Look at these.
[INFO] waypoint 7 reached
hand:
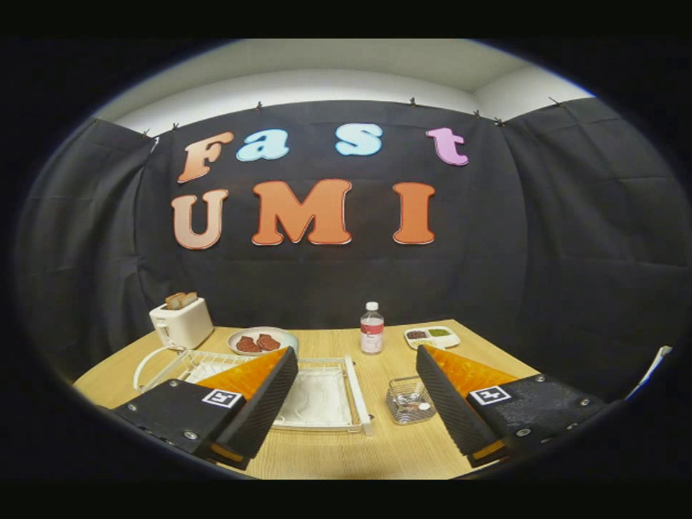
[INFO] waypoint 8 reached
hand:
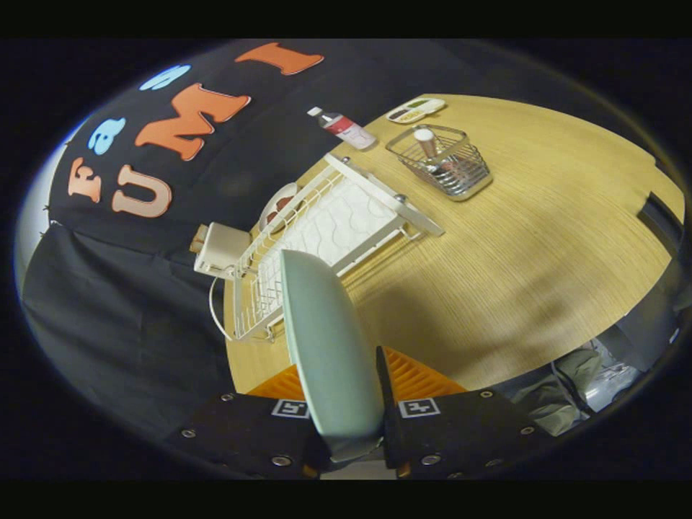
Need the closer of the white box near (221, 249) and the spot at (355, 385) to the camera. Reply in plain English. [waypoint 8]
That's the spot at (355, 385).
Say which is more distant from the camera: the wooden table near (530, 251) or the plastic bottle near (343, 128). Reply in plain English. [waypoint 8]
The more distant is the plastic bottle.
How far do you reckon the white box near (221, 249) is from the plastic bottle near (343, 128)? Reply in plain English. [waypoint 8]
Around 507 mm.
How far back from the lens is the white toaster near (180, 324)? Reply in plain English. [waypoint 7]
I'd say 517 mm.
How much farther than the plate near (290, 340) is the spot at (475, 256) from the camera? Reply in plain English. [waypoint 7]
I'd say 149 mm.
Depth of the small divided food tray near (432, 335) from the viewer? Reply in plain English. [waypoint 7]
Its depth is about 665 mm.
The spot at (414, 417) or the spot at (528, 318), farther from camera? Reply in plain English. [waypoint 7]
The more distant is the spot at (528, 318).
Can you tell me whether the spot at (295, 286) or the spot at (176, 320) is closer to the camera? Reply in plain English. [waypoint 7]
The spot at (176, 320) sits closer.
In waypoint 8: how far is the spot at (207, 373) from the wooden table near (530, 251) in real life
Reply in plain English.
Around 1171 mm.
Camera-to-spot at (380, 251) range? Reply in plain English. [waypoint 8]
About 321 mm.
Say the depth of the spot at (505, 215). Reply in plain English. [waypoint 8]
Depth: 210 mm.
